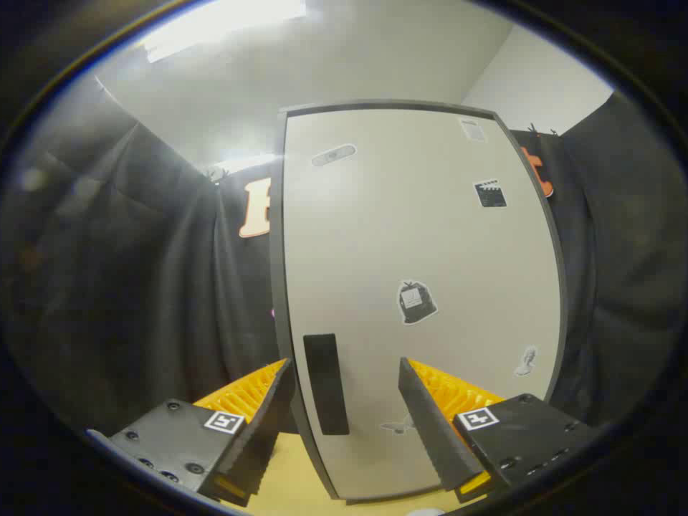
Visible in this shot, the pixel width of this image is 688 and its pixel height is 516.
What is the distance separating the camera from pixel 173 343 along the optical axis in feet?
1.837

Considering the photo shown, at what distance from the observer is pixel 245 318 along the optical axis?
73.7 cm

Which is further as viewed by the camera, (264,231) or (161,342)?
(264,231)

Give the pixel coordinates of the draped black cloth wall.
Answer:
(125, 286)

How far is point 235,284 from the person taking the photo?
0.778 metres

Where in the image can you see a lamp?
(223, 22)

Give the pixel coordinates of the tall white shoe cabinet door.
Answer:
(418, 286)

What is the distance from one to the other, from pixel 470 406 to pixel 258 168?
1128 mm

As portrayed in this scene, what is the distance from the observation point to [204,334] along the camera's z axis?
0.685 m

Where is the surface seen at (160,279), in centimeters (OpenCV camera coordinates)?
(-59.6, 7.2, 58.6)

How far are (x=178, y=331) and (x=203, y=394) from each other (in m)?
0.264

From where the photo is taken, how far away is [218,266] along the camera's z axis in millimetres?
809

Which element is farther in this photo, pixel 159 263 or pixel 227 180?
pixel 227 180

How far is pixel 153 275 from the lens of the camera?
559 mm

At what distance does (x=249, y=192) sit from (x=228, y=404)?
0.958 metres

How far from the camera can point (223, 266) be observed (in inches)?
31.88

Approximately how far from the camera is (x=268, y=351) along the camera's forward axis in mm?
695

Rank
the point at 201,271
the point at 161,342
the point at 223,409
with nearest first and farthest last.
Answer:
the point at 223,409
the point at 161,342
the point at 201,271

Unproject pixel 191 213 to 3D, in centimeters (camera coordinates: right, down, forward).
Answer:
(-58.6, -20.0, 75.3)

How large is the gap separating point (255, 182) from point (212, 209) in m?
0.231
